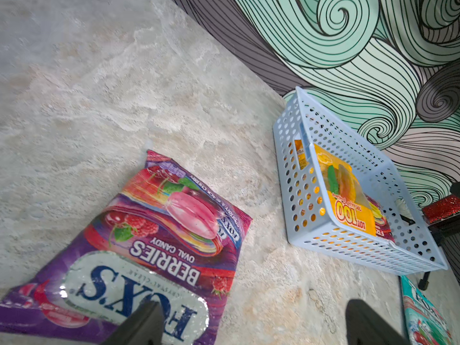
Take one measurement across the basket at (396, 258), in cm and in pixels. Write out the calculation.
Real size: about 35.5 cm
Edge pixels: (275, 149), (429, 271)
Size in the image = sqrt((429 - 275)^2 + (271 - 149)^2) = 196 px
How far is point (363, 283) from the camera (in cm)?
36.1
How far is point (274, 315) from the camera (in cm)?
23.4
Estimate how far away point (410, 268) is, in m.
0.403
